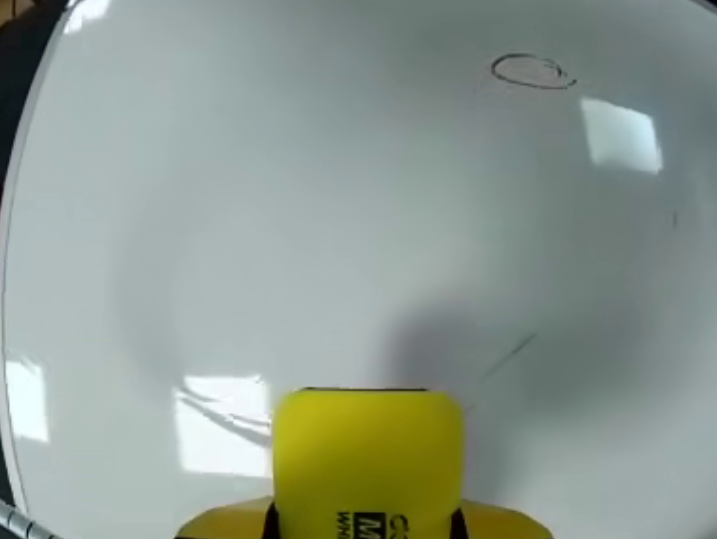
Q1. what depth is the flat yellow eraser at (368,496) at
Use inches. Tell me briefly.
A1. 3.3 inches from the camera.

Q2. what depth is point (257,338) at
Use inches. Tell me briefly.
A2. 7.3 inches from the camera.

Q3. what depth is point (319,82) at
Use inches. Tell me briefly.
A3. 8.0 inches from the camera.

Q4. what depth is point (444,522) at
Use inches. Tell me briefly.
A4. 3.1 inches from the camera.

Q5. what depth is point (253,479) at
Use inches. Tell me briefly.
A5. 6.9 inches from the camera.

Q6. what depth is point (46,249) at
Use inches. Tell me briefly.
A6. 8.0 inches from the camera.

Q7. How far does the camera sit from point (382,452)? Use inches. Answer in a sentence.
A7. I'd say 3.4 inches.

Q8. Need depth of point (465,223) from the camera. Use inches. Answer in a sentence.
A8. It's 7.3 inches away.

